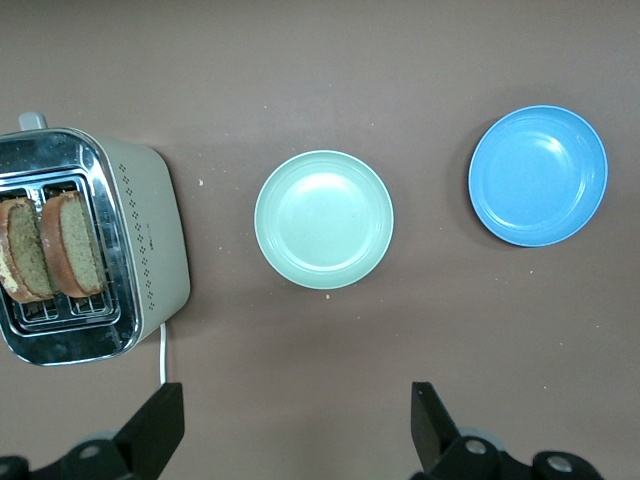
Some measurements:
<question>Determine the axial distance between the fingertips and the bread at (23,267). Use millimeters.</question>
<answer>approx. 206 mm</answer>
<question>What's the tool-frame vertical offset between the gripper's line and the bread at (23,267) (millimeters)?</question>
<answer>22 mm up</answer>
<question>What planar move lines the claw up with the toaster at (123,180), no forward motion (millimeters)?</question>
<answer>207 mm left, 109 mm up</answer>
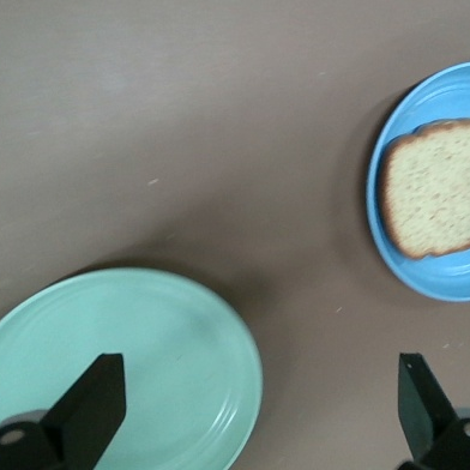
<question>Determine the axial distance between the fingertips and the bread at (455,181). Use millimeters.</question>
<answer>approx. 220 mm</answer>
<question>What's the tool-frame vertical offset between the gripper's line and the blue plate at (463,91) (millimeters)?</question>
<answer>122 mm up</answer>
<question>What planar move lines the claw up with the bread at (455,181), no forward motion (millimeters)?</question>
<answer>142 mm right, 48 mm up</answer>
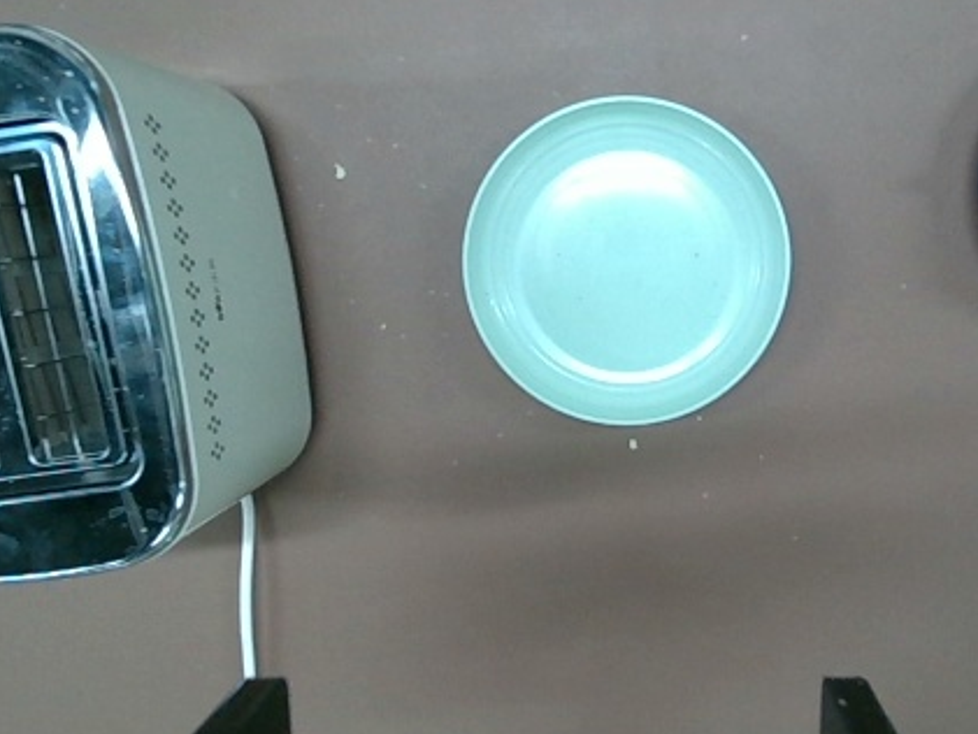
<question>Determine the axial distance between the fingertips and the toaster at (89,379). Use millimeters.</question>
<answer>approx. 249 mm</answer>
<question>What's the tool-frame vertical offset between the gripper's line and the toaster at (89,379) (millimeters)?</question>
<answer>30 mm up</answer>
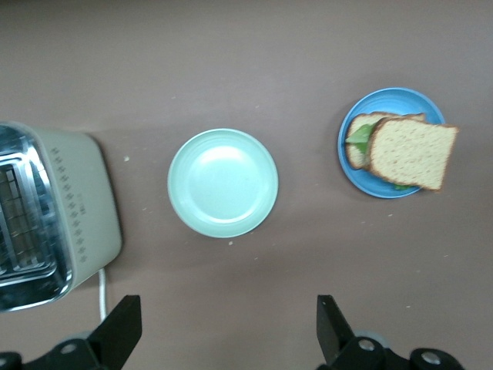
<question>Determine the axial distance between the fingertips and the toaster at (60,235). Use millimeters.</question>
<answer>approx. 227 mm</answer>
